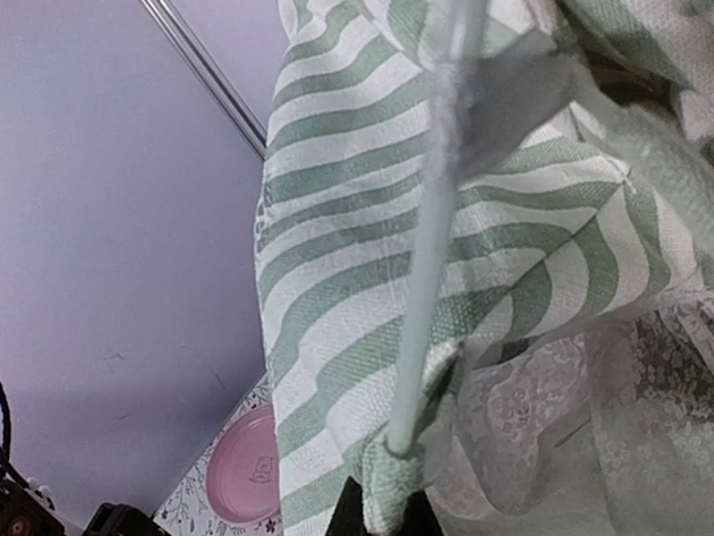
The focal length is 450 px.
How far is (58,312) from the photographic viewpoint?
0.60 m

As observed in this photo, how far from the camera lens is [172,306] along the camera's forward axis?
28.72 inches

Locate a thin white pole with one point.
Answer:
(440,211)

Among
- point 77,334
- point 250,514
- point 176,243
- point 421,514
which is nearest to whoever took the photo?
point 421,514

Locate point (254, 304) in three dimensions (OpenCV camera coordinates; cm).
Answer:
(-19.4, 6.8, 83.5)

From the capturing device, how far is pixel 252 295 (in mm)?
831

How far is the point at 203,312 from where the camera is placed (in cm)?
76.8

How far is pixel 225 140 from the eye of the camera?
2.468ft

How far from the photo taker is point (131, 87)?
24.69 inches

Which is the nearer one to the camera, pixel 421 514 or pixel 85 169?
pixel 421 514

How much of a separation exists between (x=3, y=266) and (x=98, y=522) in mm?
516

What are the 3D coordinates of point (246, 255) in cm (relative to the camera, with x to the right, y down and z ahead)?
(-20.4, -2.3, 81.3)

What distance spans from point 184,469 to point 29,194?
0.56 metres

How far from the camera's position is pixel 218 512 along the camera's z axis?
1.893 feet

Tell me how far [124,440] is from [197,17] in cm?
71.7

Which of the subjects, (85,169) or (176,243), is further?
(176,243)

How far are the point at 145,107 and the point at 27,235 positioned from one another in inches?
10.93

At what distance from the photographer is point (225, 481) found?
62.3 centimetres
